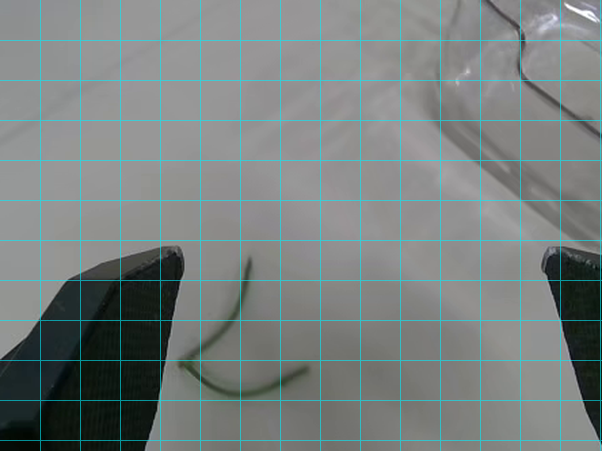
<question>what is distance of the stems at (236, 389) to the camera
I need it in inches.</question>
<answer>7.3 inches</answer>
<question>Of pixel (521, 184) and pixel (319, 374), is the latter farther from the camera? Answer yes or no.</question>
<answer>no</answer>
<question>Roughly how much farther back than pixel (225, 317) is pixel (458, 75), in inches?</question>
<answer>3.0 inches</answer>
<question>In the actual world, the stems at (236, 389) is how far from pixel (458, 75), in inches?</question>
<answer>7.6 inches</answer>
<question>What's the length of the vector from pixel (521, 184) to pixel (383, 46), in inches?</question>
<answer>4.0 inches</answer>
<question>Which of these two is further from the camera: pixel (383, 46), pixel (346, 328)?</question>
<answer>pixel (383, 46)</answer>
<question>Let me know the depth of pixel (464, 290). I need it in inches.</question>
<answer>8.3 inches</answer>
